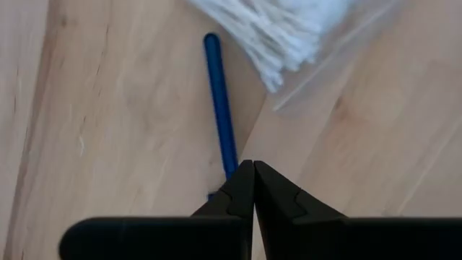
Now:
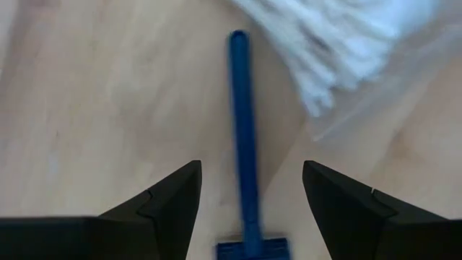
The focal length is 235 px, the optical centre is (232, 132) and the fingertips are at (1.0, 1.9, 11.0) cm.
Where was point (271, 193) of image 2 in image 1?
[247, 152]
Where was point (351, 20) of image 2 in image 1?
[290, 21]
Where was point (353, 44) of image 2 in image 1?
[292, 38]
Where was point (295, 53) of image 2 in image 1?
[252, 47]
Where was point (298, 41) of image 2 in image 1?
[253, 38]
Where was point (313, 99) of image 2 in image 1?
[269, 79]
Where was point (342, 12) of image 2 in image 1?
[283, 16]
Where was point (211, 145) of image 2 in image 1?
[199, 120]
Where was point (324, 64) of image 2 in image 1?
[273, 53]
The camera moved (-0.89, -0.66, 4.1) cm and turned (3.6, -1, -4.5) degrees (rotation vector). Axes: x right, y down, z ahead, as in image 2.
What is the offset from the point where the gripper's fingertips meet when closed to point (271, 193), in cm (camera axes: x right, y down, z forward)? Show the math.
Same point in image 1: (247, 152)
Lens distortion: small
With the camera's turn undone = (247, 152) rotated by (-3.6, 1, 4.5) degrees = (249, 168)
Disparity in y = 168 - 193 = -25 px
Pixels from centre = 168 - 132 = 36 px
Depth = (focal length * move down - pixels from centre * move ahead) / disparity = (235 * (-0.66) - 36 * 4.1) / (-25) = (-155.1 - 147.6) / (-25) = -302.7 / (-25) = 12.1 cm
Right of the camera = (x - centre x) * depth / focal length = (271 - 232) * 12.1 / 235 = 2.0 cm
Down from the camera = (y - centre y) * depth / focal length = (193 - 132) * 12.1 / 235 = 3.1 cm
From the fingertips = (right, down, depth) - fingertips = (2.0, 3.1, 12.1) - (1.0, 1.9, 11.0) = (1.0, 1.2, 1.1) cm
Between the fingers? maybe
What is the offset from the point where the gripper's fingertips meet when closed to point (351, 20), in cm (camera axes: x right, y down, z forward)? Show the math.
Same point in image 1: (290, 21)
Lens distortion: small
With the camera's turn undone = (290, 21) rotated by (-3.6, 1, 4.5) degrees = (301, 43)
Disparity in x = 301 - 351 = -50 px
Pixels from centre = 301 - 232 = 69 px
Depth = (focal length * move right - pixels from centre * move ahead) / disparity = (235 * (-0.89) - 69 * 4.1) / (-50) = (-209.15 - 282.9) / (-50) = -492.05 / (-50) = 9.8 cm
Right of the camera = (x - centre x) * depth / focal length = (351 - 232) * 9.8 / 235 = 5.0 cm
Down from the camera = (y - centre y) * depth / focal length = (20 - 132) * 9.8 / 235 = -4.7 cm
From the fingertips = (right, down, depth) - fingertips = (5.0, -4.7, 9.8) - (1.0, 1.9, 11.0) = (4.0, -6.6, -1.2) cm
Between the fingers? no
